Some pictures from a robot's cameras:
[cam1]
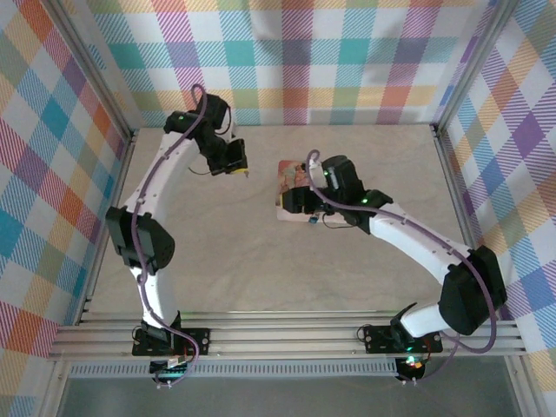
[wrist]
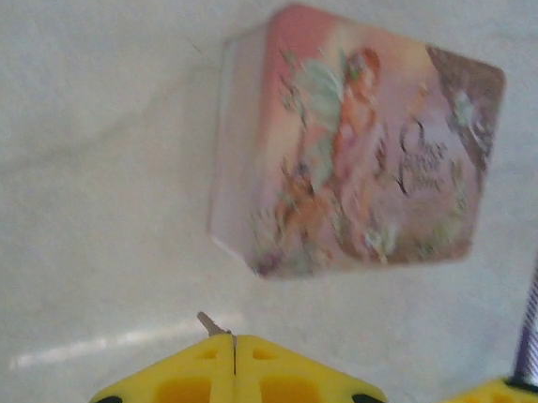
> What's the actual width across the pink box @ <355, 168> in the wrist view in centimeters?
About 17.7 cm.
